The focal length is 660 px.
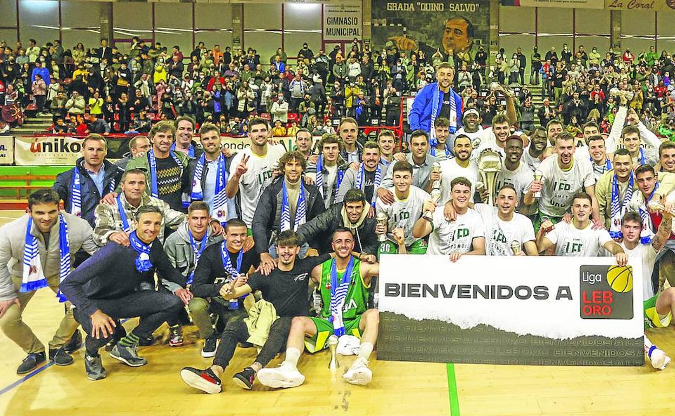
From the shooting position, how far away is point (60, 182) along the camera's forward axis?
7.07 meters

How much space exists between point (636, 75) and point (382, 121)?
36.5 ft

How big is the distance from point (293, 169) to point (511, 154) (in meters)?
2.60

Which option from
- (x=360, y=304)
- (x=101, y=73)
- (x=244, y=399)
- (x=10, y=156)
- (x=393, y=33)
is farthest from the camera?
(x=393, y=33)

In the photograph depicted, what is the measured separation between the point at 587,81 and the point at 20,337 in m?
20.8

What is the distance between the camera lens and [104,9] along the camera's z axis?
92.7ft

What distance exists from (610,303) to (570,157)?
2227mm

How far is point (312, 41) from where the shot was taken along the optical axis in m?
29.5

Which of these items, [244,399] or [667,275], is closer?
[244,399]

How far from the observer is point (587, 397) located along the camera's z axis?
5168mm

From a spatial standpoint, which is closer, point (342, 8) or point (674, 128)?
point (674, 128)

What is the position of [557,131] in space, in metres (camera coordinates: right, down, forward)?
(3.01, -1.05, 8.99)

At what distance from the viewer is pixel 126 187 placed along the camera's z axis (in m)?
6.50

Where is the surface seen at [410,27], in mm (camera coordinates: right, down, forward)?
(3164, -7845, 28547)

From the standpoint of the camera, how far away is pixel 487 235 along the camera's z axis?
6867 millimetres

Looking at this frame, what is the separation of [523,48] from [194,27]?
48.8ft

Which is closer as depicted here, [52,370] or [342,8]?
[52,370]

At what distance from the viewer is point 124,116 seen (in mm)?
21062

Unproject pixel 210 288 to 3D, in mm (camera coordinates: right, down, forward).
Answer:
(-1243, 789, 6406)

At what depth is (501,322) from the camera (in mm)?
6023

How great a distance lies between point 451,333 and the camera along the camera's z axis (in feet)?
19.9

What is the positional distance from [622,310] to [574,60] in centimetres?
2227

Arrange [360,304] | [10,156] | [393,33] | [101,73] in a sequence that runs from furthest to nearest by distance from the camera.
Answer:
1. [393,33]
2. [101,73]
3. [10,156]
4. [360,304]
